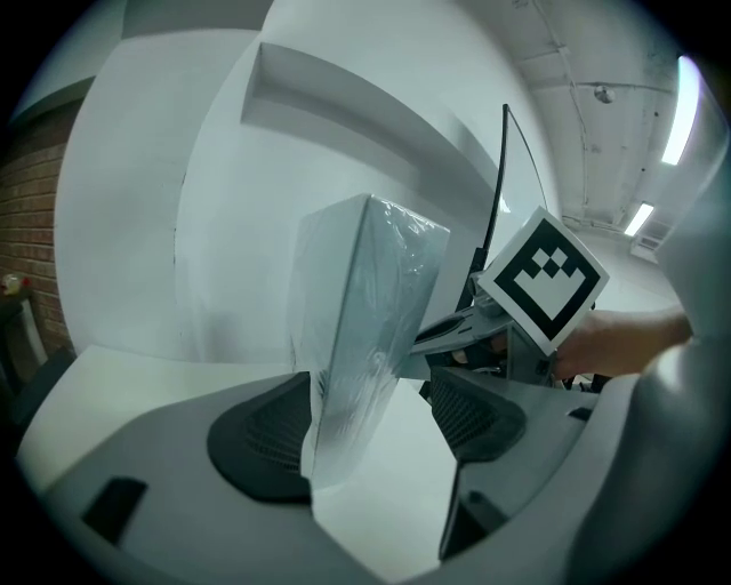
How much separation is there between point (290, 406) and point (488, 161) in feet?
3.10

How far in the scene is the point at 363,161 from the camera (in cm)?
48.2

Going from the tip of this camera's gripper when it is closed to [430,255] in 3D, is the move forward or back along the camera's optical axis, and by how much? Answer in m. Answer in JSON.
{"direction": "back", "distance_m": 0.027}

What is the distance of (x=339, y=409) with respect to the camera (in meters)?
0.10

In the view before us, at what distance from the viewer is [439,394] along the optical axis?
78 millimetres

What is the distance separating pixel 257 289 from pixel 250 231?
0.17m

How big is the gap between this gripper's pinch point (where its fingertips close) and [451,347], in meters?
0.06

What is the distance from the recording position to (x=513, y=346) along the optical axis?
3.38 inches

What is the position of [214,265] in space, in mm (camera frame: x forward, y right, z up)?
(372, -413, 65)

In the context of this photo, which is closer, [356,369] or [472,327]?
[356,369]

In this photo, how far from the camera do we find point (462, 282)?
36.97 inches

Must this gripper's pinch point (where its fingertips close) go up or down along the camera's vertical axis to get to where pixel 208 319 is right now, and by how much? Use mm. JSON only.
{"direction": "down", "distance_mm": 32}

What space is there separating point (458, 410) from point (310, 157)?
0.59 m

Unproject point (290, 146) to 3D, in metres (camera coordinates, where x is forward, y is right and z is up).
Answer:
(0.372, -0.213, 0.394)

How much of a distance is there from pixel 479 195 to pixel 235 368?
1137 millimetres

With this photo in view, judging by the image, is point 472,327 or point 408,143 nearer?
point 472,327

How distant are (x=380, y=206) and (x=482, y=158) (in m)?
0.82

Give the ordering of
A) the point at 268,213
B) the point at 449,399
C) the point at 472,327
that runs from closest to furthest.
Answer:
the point at 449,399
the point at 472,327
the point at 268,213

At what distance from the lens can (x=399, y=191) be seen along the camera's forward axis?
575mm

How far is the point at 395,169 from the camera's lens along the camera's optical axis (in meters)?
0.54

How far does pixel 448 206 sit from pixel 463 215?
135mm

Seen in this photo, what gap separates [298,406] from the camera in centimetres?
7.2

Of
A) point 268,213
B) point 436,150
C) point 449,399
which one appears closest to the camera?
point 449,399

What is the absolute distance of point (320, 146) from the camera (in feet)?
1.34

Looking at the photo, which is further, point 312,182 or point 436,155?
point 436,155

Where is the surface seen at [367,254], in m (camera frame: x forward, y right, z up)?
(0.070, 0.000, 0.015)

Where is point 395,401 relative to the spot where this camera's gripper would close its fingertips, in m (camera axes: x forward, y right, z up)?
(0.229, 0.052, -0.193)
